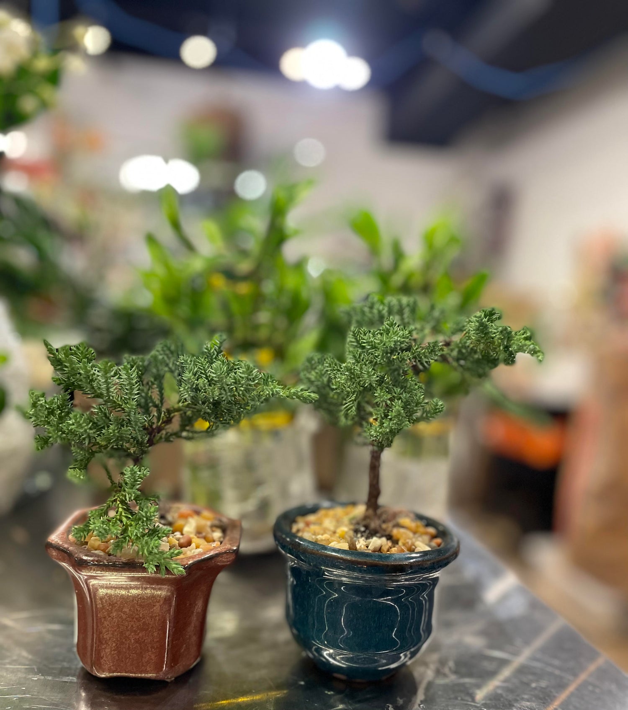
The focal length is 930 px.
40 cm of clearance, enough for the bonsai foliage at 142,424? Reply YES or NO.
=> YES
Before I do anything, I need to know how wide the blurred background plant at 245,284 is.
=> 19 cm
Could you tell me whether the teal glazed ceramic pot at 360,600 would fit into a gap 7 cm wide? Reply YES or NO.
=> NO
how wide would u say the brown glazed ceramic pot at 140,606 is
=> 11 cm
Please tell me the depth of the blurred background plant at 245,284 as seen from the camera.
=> 84 cm
